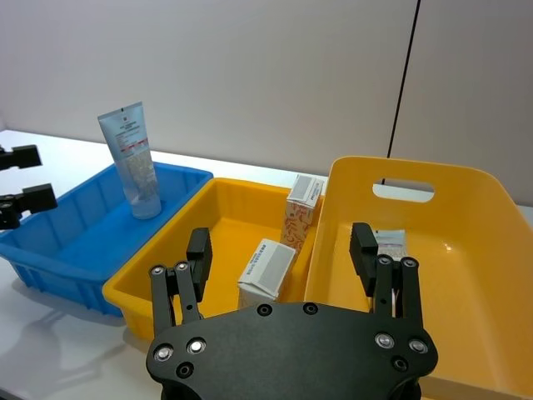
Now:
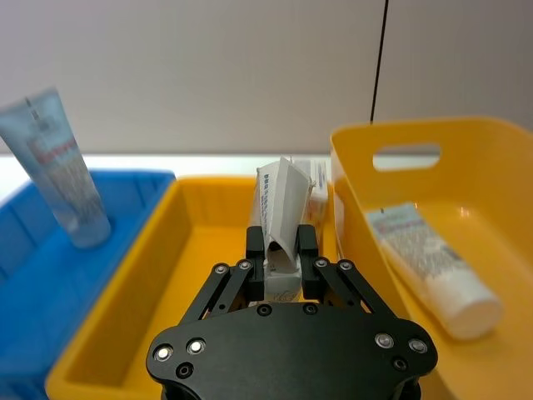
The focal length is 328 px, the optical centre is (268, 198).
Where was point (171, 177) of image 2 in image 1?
[210, 177]
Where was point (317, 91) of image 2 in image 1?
[343, 124]
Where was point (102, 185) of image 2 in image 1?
[160, 174]
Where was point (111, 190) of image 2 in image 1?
[166, 179]
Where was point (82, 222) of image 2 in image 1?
[142, 198]
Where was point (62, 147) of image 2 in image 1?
[138, 144]
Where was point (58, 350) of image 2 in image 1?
[112, 272]
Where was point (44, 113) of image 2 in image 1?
[131, 119]
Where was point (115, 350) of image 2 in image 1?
[145, 286]
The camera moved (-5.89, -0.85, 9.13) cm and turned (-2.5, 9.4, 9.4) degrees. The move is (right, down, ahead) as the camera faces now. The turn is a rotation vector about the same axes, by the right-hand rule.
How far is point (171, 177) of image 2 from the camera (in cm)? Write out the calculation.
In image 1: (210, 177)
Lens distortion: small
Without the rotation = (210, 177) rotated by (2.5, -9.4, -9.4) degrees = (148, 176)
Disparity in x = 148 - 171 = -23 px
Pixels from centre = 148 - 268 = -120 px
Depth = (focal length * move right - pixels from centre * move ahead) / disparity = (328 * (-5.89) - (-120) * 9.13) / (-23) = (-1931.92 - (-1095.6)) / (-23) = -836.32 / (-23) = 36.4 cm
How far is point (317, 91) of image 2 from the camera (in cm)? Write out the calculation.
In image 1: (343, 124)
Lens distortion: small
Without the rotation = (343, 124) rotated by (2.5, -9.4, -9.4) degrees = (275, 104)
Disparity in x = 275 - 317 = -42 px
Pixels from centre = 275 - 268 = 7 px
Depth = (focal length * move right - pixels from centre * move ahead) / disparity = (328 * (-5.89) - 7 * 9.13) / (-42) = (-1931.92 - 63.91) / (-42) = -1995.83 / (-42) = 47.5 cm
